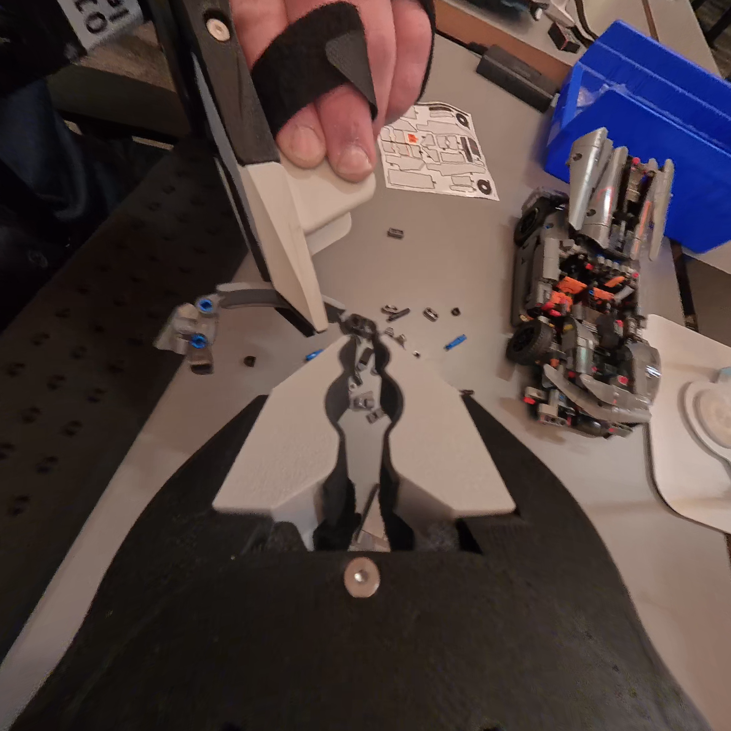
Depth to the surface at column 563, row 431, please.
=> 28.4 centimetres.
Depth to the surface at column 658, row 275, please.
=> 40.2 centimetres.
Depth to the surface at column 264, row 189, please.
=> 11.0 centimetres.
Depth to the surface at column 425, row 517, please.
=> 6.9 centimetres.
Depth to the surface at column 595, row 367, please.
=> 27.6 centimetres.
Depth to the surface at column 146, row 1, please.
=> 13.6 centimetres.
